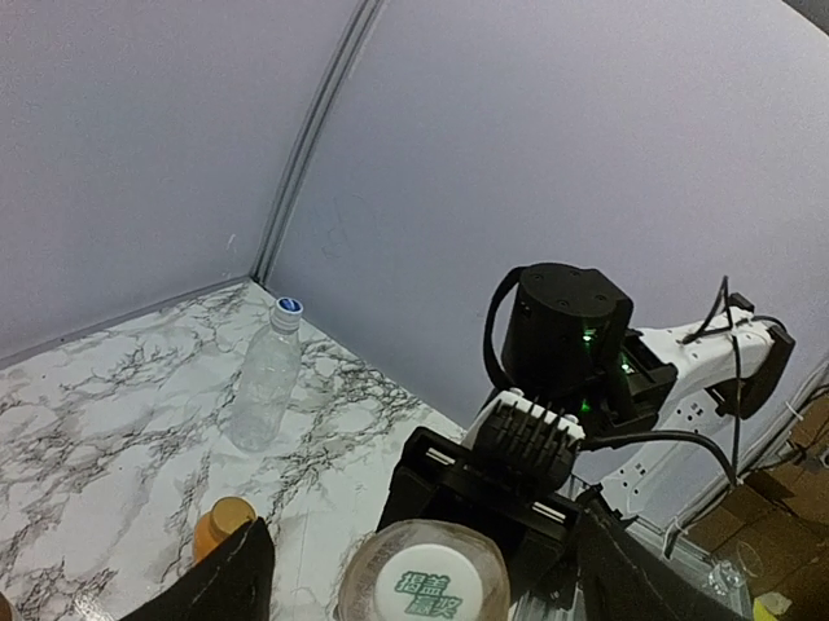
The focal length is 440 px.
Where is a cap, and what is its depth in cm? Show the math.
Position in the image: (286, 316)
Endpoints: (282, 330), (289, 297)
Size in the image = sqrt((289 - 282)^2 + (330 - 297)^2) = 34 px
Actual size: about 3.5 cm
Distance = focal length * actual size / size in the image = 440 * 3.5 / 34 = 45.3 cm
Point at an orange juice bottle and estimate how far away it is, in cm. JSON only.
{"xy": [231, 511], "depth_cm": 31.7}
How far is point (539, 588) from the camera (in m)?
0.507
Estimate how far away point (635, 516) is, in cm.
49.9
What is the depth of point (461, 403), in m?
0.813
